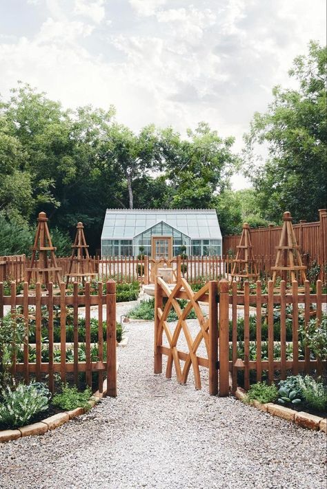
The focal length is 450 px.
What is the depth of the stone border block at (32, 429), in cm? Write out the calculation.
Opposite edges: (20, 433), (48, 426)
Physical span ~ 24.7 cm
Apparent span = sqrt((48 - 20)**2 + (433 - 426)**2) = 29 px
Distance = focal length * physical span / apparent span = 450 * 24.7 / 29 = 383.3 cm
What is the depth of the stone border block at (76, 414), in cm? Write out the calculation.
Opposite edges: (68, 415), (84, 410)
Physical span ~ 16.2 cm
Apparent span = sqrt((84 - 68)**2 + (415 - 410)**2) = 17 px
Distance = focal length * physical span / apparent span = 450 * 16.2 / 17 = 428.8 cm
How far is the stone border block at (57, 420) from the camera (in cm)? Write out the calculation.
Opposite edges: (46, 425), (68, 415)
Physical span ~ 21.7 cm
Apparent span = sqrt((68 - 46)**2 + (425 - 415)**2) = 24 px
Distance = focal length * physical span / apparent span = 450 * 21.7 / 24 = 406.9 cm
